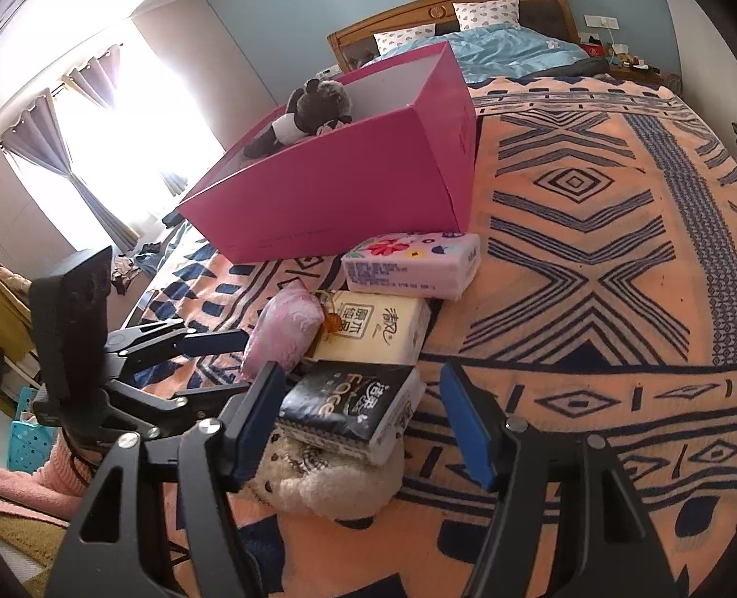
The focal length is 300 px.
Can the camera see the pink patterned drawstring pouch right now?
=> Yes
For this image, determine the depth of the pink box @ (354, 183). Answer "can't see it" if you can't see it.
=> About 17.7 centimeters
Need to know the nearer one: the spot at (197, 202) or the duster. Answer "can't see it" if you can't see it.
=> can't see it
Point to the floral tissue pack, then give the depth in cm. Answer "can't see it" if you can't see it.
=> (412, 270), 15.3 centimeters
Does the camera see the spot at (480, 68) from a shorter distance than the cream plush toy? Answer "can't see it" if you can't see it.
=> No
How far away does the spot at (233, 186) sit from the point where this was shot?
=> About 21.0 centimeters
